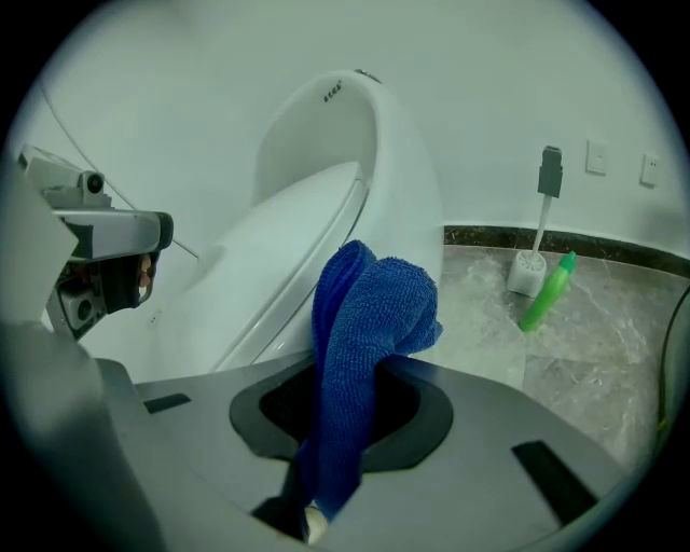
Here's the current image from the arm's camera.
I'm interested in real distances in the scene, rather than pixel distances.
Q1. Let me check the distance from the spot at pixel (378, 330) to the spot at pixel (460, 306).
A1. 52.2 cm

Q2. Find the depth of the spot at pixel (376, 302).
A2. 8.5 cm

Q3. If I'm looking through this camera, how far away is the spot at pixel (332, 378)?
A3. 7.2 cm

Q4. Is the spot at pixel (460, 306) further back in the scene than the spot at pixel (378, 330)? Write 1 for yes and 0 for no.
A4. 1

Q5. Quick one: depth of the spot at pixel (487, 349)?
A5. 34.9 cm

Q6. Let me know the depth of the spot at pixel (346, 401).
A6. 6.7 cm

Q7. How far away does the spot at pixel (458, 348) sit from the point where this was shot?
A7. 39.2 cm

